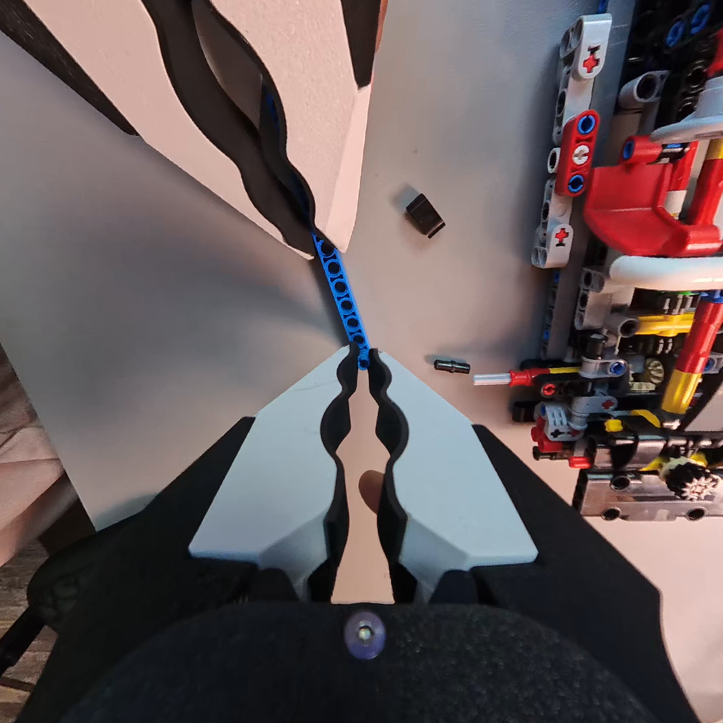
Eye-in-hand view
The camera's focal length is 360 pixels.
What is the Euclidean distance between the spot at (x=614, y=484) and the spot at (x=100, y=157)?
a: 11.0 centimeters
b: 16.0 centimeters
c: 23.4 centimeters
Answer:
c
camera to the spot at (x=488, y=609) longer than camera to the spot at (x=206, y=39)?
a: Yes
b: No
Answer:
b
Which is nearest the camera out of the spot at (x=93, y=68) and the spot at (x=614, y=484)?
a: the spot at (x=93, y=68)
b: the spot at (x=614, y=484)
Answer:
a
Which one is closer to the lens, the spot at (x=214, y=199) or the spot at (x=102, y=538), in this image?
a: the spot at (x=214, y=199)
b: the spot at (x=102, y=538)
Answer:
a
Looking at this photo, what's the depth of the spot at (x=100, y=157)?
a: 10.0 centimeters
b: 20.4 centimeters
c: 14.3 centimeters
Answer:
c
